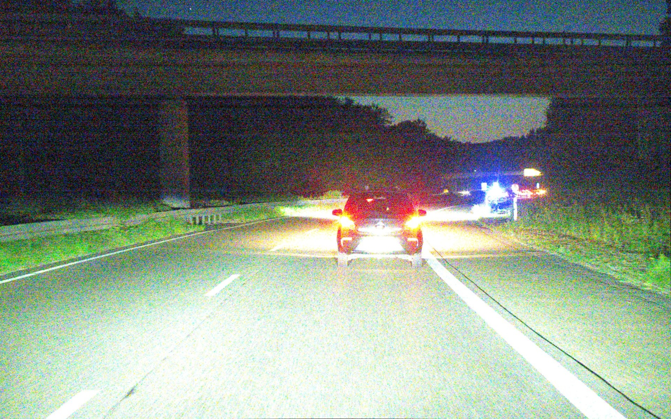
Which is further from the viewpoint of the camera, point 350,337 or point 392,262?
point 392,262

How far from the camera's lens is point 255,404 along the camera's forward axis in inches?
332

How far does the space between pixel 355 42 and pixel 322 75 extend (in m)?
1.85

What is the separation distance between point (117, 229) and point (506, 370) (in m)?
22.3

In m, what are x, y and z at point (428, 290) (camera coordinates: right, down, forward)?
(1.41, 1.26, 17.79)

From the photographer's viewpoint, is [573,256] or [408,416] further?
[573,256]

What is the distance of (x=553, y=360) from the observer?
35.0 ft

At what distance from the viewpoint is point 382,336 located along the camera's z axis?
12313 millimetres

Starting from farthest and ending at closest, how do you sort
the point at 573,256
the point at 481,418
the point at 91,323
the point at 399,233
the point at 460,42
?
the point at 460,42
the point at 573,256
the point at 399,233
the point at 91,323
the point at 481,418

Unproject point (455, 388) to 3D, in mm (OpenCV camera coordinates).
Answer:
(936, 1390, 9158)

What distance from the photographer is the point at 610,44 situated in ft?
166

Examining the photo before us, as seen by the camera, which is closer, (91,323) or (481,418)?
(481,418)

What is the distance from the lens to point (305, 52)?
45034 mm

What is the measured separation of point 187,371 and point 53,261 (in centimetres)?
1377

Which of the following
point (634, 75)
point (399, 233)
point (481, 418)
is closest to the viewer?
point (481, 418)

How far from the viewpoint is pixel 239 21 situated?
4418cm

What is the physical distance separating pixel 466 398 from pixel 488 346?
2900 millimetres

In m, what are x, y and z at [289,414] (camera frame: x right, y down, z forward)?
(-0.30, 1.40, 8.06)

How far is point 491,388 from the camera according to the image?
29.9ft

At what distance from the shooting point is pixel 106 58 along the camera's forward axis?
41.9 m

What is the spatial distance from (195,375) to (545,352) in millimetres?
3470

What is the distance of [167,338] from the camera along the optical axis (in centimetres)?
1195

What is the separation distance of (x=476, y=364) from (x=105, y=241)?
18.8 meters
